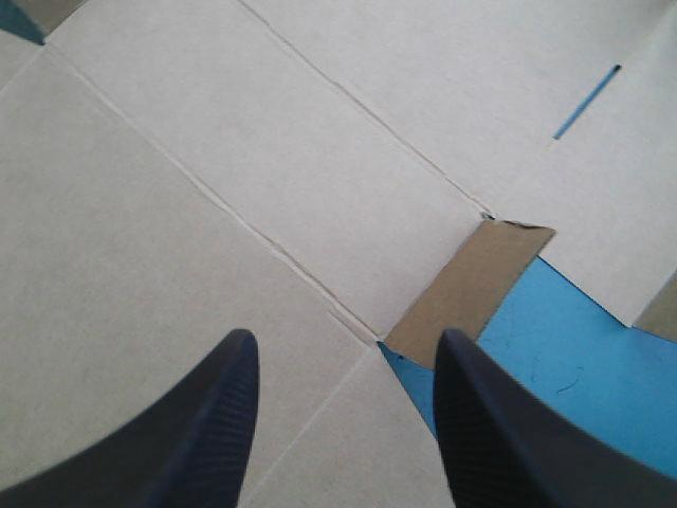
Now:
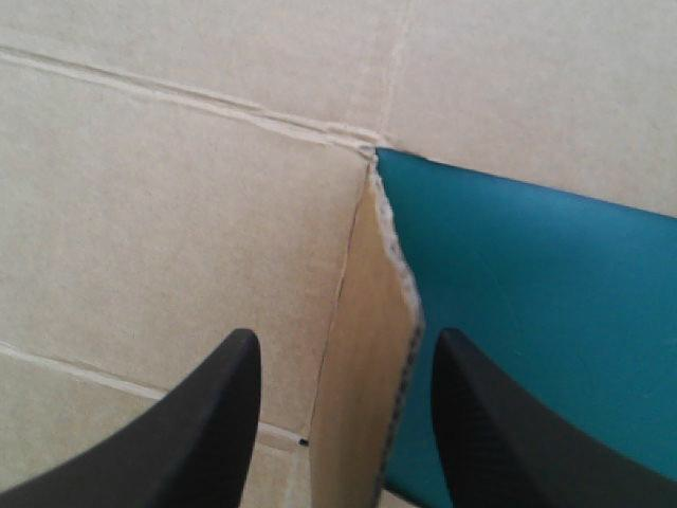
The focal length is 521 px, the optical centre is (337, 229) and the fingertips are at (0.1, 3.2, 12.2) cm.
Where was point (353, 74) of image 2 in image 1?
[494, 182]
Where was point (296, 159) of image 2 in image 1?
[451, 202]
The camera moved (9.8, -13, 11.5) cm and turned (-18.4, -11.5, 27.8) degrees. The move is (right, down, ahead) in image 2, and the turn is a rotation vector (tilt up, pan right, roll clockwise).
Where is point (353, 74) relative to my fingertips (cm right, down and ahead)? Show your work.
Match in image 1: (494, 182)
Lens distortion: small
Corrected for the turn = (494, 182) rotated by (18.4, 11.5, -27.8) degrees = (545, -118)
Disparity in x = 545 - 353 = 192 px
Pixels from centre = 545 - 337 = 208 px
Depth = (focal length × move right - pixels from centre × move ahead) / disparity = (521 × 9.8 - 208 × 11.5) / 192 = (5105.8 - 2392) / 192 = 2713.8 / 192 = 14.1 cm
Right of the camera = (x - centre x) × depth / focal length = (353 - 337) × 14.1 / 521 = 0.4 cm
Down from the camera = (y - centre y) × depth / focal length = (74 - 229) × 14.1 / 521 = -4.2 cm
From the fingertips = (right, down, depth) - fingertips = (0.4, -4.2, 14.1) - (0.1, 3.2, 12.2) = (0.3, -7.4, 1.9) cm
Between the fingers? no
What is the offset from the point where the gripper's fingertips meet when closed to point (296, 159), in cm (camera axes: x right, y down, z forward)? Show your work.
Match in image 1: (451, 202)
Lens distortion: small
Corrected for the turn = (451, 202) rotated by (18.4, 11.5, -27.8) degrees = (505, -65)
Disparity in y = -65 - 159 = -224 px
Pixels from centre = -65 - 229 = -294 px
Depth = (focal length × move down - pixels from centre × move ahead) / disparity = (521 × (-13) - (-294) × 11.5) / (-224) = (-6773 - (-3381)) / (-224) = -3392 / (-224) = 15.1 cm
Right of the camera = (x - centre x) × depth / focal length = (296 - 337) × 15.1 / 521 = -1.2 cm
Down from the camera = (y - centre y) × depth / focal length = (159 - 229) × 15.1 / 521 = -2.0 cm
From the fingertips = (right, down, depth) - fingertips = (-1.2, -2.0, 15.1) - (0.1, 3.2, 12.2) = (-1.3, -5.2, 2.9) cm
Between the fingers? no
